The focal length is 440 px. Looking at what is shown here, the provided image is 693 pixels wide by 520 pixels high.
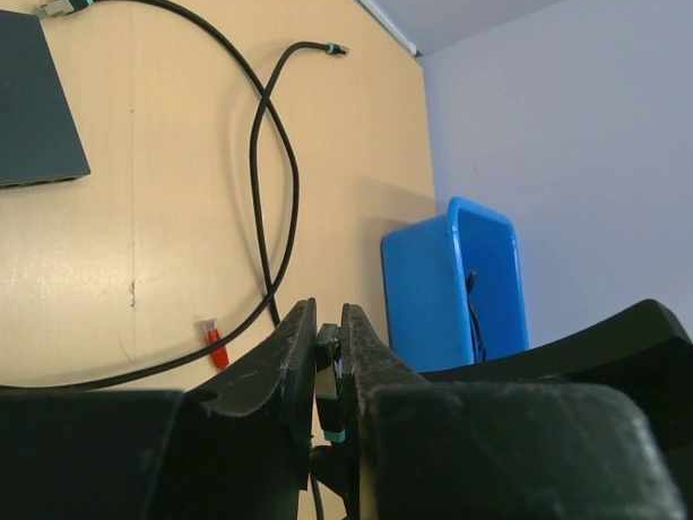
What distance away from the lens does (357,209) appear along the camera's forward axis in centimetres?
60.5

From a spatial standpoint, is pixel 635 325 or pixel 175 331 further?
pixel 175 331

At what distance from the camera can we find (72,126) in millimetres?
281

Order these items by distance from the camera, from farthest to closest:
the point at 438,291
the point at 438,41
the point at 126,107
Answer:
the point at 438,41, the point at 438,291, the point at 126,107

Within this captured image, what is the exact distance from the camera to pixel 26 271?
27.1cm

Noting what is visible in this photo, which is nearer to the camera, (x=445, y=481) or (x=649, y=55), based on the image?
(x=445, y=481)

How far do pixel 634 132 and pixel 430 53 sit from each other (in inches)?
15.81

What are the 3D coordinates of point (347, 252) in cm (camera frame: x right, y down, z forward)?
(0.1, -0.9, 57.0)

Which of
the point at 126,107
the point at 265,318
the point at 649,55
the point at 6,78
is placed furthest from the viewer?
the point at 649,55

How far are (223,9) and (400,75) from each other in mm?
415

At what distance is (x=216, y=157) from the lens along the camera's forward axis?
41.0 centimetres

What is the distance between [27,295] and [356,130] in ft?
1.53

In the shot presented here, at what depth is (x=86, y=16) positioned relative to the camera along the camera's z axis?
32.3 cm

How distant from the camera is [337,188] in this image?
0.57 metres

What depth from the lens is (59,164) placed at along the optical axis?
0.27 metres

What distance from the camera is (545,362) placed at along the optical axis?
0.514ft

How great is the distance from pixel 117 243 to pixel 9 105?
106 millimetres

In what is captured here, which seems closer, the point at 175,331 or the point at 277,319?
the point at 175,331

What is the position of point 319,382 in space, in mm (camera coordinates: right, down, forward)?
(-9, 41, 148)

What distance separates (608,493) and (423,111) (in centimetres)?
88.6

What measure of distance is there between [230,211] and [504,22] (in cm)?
66.8

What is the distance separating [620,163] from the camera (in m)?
0.70

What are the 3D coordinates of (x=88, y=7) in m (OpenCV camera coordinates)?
(-0.191, -0.187, 0.326)
